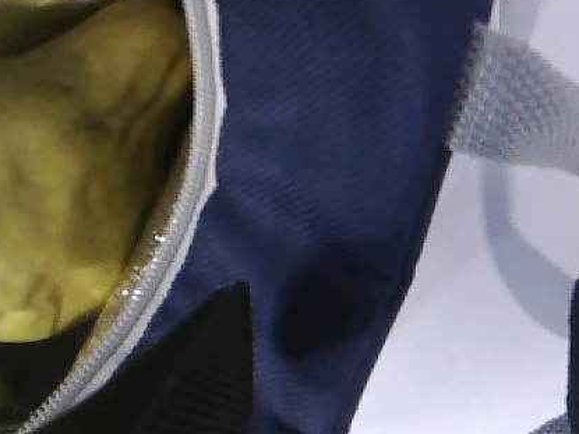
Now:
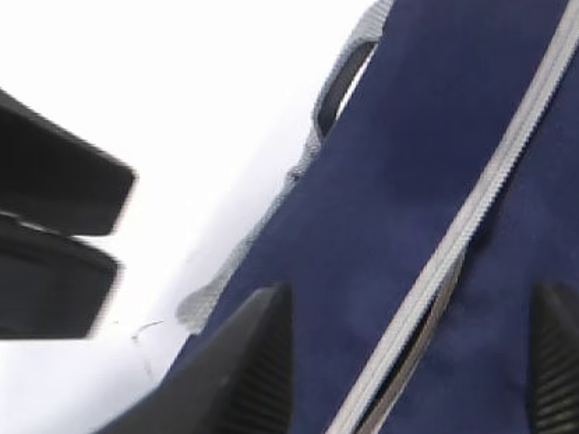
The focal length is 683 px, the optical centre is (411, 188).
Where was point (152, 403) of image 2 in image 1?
on the gripper
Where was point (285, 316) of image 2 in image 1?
on the gripper
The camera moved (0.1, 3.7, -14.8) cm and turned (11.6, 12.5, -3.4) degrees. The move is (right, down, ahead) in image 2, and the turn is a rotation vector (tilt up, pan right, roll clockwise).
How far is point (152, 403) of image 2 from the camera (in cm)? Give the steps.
Match in image 1: it moves with the camera, so can't triangulate
Depth ≈ 8.2 cm
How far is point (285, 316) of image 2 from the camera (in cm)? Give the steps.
Match in image 1: it moves with the camera, so can't triangulate
Depth ≈ 11.3 cm
